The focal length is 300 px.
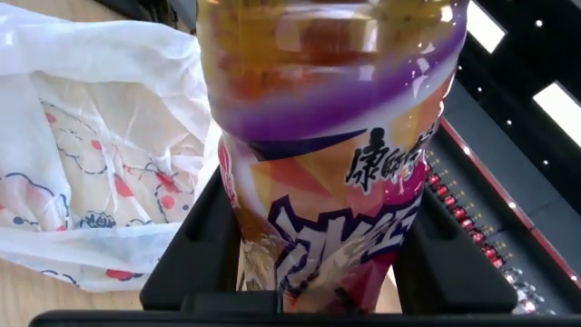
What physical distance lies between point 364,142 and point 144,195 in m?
0.328

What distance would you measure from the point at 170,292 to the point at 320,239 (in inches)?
1.47

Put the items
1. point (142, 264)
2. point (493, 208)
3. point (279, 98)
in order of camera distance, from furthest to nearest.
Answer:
point (493, 208) > point (142, 264) > point (279, 98)

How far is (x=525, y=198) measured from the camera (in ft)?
7.022

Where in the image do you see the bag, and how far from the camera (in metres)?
(81,173), 0.283 metres

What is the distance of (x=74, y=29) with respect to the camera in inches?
11.19

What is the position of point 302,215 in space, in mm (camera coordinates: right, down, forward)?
(4, 13, 74)

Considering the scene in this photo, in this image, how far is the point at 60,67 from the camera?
11.80 inches

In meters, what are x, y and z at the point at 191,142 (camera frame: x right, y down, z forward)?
(-0.148, -0.031, 0.455)

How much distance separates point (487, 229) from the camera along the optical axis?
208.4cm

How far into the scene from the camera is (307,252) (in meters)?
0.080

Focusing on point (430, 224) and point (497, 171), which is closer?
point (430, 224)

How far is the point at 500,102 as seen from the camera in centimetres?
237.3

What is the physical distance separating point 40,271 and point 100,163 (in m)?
0.140

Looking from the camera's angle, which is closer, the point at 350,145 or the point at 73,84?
the point at 350,145

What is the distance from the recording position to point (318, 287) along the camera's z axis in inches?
3.43

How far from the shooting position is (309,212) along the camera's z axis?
2.88 inches

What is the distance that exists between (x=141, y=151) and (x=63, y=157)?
4.22 inches
